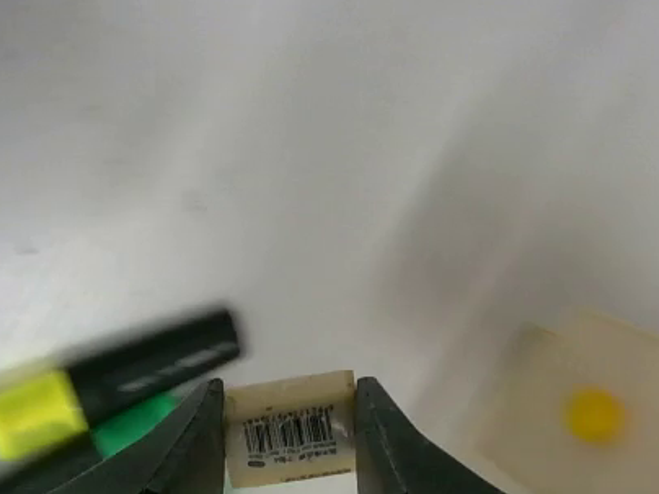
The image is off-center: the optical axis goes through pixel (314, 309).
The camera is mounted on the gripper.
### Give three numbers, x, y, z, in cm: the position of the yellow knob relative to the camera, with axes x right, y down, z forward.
(9.6, 3.6, 22.2)

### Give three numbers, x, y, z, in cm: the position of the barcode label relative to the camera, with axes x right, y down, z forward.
(-0.5, 2.6, 14.1)

